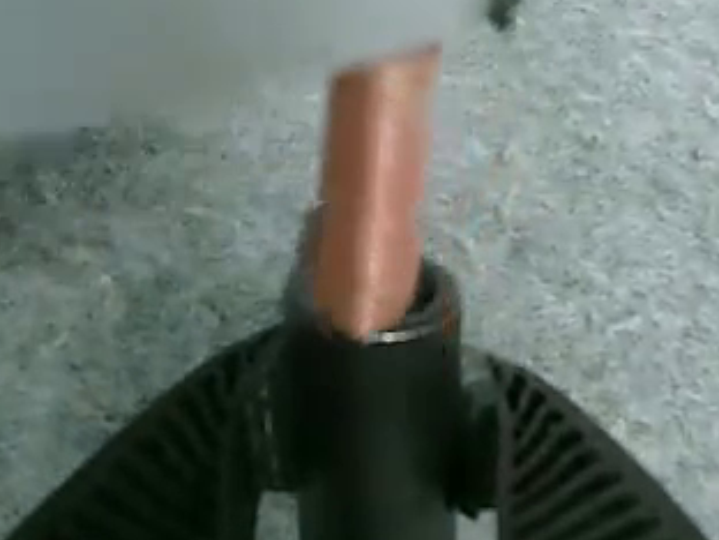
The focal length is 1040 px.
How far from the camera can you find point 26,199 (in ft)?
0.826

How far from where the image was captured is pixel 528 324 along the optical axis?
24.2cm

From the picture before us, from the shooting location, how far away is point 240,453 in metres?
0.108

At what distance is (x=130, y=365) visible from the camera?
0.743 ft

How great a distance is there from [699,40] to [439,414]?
0.247 metres

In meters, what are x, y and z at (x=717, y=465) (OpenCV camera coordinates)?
(0.077, 0.042, 0.224)

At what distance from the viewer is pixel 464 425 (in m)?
0.117

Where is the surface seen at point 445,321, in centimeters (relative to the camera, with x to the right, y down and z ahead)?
(0.9, 0.5, 10.8)

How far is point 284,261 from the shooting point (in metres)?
0.247

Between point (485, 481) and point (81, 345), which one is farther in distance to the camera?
point (81, 345)

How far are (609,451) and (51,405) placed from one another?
14.4 centimetres

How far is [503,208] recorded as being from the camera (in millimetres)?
264

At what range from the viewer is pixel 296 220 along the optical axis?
256 mm

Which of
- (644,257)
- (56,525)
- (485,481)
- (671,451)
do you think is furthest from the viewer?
(644,257)

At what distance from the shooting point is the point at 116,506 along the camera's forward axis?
96 mm

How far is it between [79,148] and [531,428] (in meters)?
0.182

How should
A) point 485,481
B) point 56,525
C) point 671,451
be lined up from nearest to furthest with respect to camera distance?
point 56,525
point 485,481
point 671,451

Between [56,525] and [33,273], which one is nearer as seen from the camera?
[56,525]

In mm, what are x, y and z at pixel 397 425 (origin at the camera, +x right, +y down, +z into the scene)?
(4, 16, 109)

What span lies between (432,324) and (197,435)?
0.026 m

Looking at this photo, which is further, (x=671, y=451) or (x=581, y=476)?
(x=671, y=451)

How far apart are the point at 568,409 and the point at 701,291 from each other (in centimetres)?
15.5
